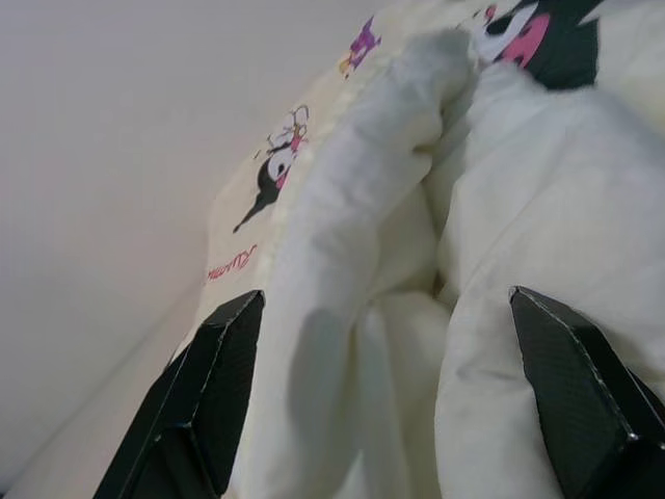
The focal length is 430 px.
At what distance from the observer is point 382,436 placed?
0.12 metres

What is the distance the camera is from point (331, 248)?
160mm

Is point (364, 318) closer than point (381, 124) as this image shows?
Yes

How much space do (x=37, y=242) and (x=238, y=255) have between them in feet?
1.56

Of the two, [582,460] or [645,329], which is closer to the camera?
[582,460]

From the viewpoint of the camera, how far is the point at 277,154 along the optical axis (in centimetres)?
71.2

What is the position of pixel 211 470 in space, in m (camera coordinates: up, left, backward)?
(-0.039, 0.023, -0.075)

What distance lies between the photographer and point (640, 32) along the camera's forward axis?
0.18 meters

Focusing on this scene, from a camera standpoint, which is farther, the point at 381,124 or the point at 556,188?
the point at 381,124

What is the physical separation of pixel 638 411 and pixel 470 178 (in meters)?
0.14

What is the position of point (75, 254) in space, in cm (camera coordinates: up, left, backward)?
(-0.4, 53.8, -86.0)

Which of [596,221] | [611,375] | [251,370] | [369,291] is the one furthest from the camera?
[369,291]

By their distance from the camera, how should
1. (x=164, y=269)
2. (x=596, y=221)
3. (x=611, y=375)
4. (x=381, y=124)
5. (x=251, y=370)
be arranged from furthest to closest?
1. (x=164, y=269)
2. (x=381, y=124)
3. (x=596, y=221)
4. (x=251, y=370)
5. (x=611, y=375)

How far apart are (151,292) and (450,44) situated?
2.701 feet

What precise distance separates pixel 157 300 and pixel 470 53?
83.0 cm

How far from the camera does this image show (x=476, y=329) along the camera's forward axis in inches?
4.73

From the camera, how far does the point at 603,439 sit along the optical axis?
70 millimetres

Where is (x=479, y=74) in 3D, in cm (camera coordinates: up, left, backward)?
(10.8, -8.6, -25.5)

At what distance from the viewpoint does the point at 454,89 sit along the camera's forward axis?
0.821 feet

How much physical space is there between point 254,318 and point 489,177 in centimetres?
12.7

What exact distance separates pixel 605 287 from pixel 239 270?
0.54 m

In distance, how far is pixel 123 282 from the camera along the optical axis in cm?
89.5

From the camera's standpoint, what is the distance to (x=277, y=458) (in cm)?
11.2
